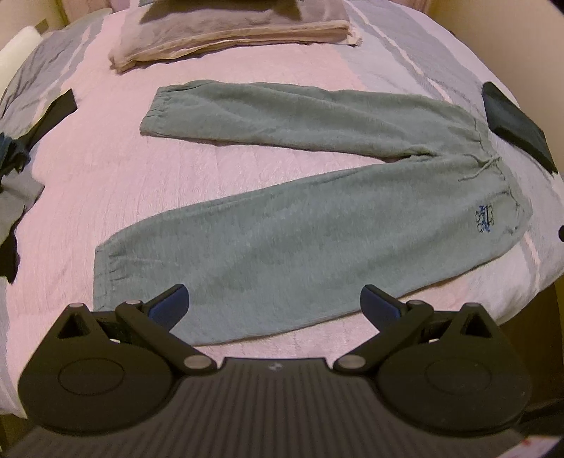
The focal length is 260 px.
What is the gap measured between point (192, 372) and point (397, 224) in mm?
392

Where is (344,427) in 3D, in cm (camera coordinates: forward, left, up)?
(4.3, -1.3, -4.1)

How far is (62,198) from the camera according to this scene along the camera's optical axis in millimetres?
391

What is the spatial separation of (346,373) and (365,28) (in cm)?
103.0

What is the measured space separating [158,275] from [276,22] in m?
0.666

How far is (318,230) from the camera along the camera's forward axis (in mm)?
377

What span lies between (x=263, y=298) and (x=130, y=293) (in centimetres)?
19.1

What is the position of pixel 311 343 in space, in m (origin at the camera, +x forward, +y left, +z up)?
(0.319, -0.039, -0.141)

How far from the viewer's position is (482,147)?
48.7 centimetres

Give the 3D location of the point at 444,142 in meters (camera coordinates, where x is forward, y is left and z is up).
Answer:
(0.473, -0.359, 0.201)

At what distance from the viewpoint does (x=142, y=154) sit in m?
0.434

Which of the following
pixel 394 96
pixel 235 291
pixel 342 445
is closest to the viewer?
pixel 342 445

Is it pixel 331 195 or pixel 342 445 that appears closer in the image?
pixel 342 445

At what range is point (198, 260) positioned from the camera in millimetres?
352

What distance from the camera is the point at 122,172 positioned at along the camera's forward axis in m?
0.419

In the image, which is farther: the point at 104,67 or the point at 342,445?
the point at 104,67

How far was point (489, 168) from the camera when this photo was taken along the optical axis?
1.521 feet

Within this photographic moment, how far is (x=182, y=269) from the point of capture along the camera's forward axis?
344 mm

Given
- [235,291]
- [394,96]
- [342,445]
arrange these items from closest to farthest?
[342,445] < [235,291] < [394,96]

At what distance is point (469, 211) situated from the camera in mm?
404

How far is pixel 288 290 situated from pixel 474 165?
49.4 cm

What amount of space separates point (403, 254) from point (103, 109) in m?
0.729
